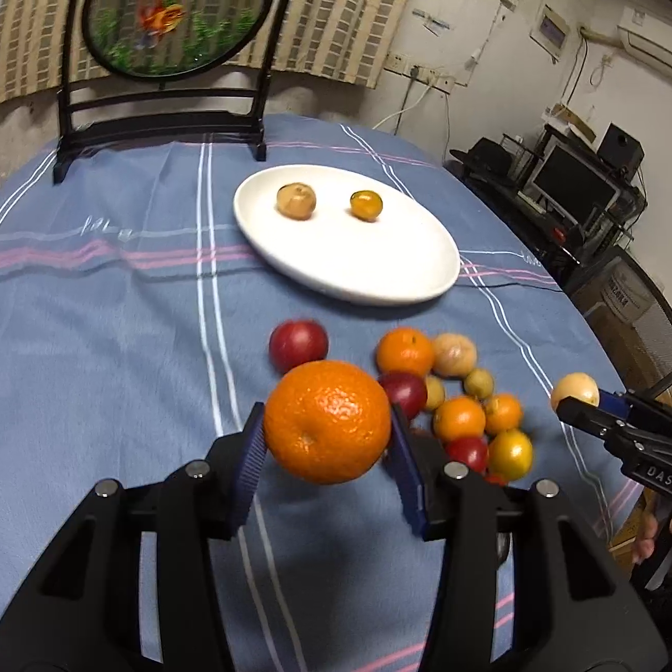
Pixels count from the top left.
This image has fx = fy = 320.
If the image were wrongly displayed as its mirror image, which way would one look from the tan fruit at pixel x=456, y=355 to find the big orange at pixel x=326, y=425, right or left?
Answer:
right
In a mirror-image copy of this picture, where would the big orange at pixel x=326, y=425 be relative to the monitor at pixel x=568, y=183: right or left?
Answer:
right
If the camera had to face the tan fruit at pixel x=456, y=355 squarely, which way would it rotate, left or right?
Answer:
right
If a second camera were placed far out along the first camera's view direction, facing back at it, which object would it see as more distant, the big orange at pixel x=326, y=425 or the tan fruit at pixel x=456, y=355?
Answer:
the big orange
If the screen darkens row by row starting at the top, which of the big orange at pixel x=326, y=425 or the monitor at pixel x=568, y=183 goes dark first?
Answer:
the monitor
